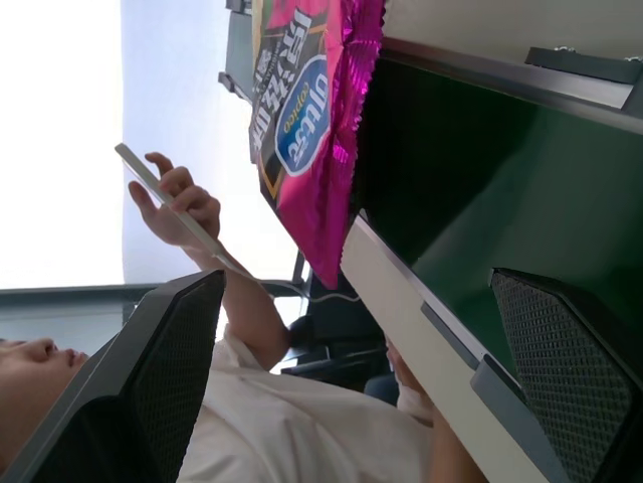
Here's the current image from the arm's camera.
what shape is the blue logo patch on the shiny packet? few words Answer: rounded oval
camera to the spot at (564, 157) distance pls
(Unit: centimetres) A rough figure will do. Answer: 11
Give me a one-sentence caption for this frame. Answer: A pink snack packet lies near a green surface between two black gripper fingers, while a person in a light shirt holds up a thin device.
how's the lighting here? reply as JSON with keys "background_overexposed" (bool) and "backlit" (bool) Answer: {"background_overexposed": true, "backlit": true}
